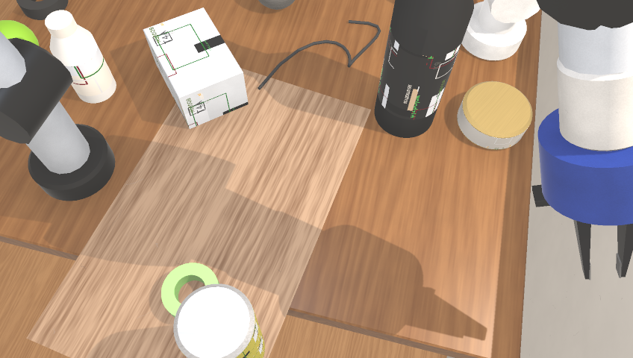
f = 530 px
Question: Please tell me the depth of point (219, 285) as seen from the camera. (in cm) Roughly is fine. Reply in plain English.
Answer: 44 cm.

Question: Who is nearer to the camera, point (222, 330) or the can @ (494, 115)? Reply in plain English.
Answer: Looks like point (222, 330).

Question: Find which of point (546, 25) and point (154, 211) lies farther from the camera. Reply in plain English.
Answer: Point (546, 25) is more distant.

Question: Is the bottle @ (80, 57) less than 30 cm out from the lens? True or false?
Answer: False

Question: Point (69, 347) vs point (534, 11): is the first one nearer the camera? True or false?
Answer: True

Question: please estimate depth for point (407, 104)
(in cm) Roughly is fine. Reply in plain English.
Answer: Maybe 60 cm.

